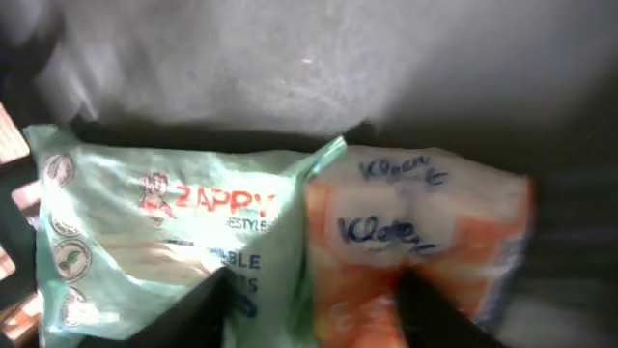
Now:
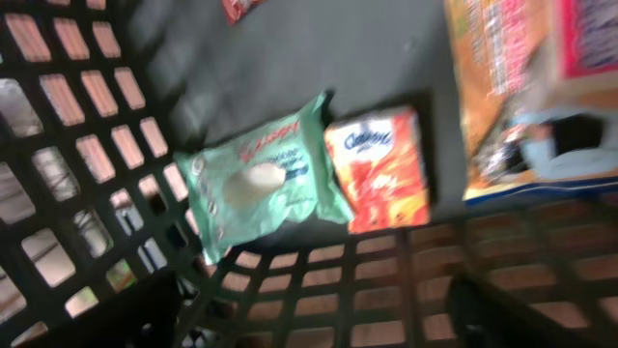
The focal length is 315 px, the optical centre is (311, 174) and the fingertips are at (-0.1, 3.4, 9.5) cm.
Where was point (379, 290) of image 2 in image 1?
out of view
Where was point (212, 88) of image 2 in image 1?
[113, 32]
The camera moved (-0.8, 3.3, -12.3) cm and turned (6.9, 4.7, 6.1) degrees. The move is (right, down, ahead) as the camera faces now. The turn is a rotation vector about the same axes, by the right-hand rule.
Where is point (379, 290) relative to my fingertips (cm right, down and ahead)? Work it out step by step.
Match in image 1: out of view, so can't triangulate
Depth by eye ~ 18.1 cm
Right of the camera = (x - centre x) * depth / focal length = (379 - 311) * 18.1 / 315 = 3.9 cm
Down from the camera = (y - centre y) * depth / focal length = (290 - 174) * 18.1 / 315 = 6.7 cm
From the fingertips = (right, down, depth) - fingertips = (3.9, 6.7, 18.1) - (-0.1, 3.4, 9.5) = (4.0, 3.3, 8.6) cm
Between the fingers? no
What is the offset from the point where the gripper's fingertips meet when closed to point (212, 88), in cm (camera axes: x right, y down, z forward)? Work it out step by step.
Match in image 1: (113, 32)
Lens distortion: small
With the camera's turn undone = (113, 32) rotated by (-6.9, -4.7, -6.1) degrees = (72, 92)
Disparity in x = 72 - 212 = -140 px
Pixels from centre = 72 - 311 = -239 px
Depth = (focal length * move right - pixels from centre * move ahead) / disparity = (315 * (-0.8) - (-239) * (-12.3)) / (-140) = (-252 - 2939.7) / (-140) = -3191.7 / (-140) = 22.8 cm
Right of the camera = (x - centre x) * depth / focal length = (212 - 311) * 22.8 / 315 = -7.2 cm
Down from the camera = (y - centre y) * depth / focal length = (88 - 174) * 22.8 / 315 = -6.2 cm
From the fingertips = (right, down, depth) - fingertips = (-7.2, -6.2, 22.8) - (-0.1, 3.4, 9.5) = (-7.1, -9.6, 13.3) cm
Between the fingers? no
